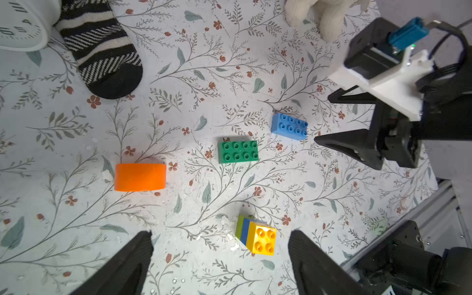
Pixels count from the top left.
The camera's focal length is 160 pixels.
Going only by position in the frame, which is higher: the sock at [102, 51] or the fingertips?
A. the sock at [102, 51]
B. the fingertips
A

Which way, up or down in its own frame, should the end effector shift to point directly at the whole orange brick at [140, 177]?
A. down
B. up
A

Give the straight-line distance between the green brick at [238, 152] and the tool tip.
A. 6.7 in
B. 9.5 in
A

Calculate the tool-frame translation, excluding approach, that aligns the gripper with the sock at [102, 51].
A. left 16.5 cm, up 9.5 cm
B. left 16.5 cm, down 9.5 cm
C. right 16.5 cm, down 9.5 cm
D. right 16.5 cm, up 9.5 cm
A

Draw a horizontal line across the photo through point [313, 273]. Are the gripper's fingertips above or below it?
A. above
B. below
A

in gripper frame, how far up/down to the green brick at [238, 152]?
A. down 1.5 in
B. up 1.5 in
A

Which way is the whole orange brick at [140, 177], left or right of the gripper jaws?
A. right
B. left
B

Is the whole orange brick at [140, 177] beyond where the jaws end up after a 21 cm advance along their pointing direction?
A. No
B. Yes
A

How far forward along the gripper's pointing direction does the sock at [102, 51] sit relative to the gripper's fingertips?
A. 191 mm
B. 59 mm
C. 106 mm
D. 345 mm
A

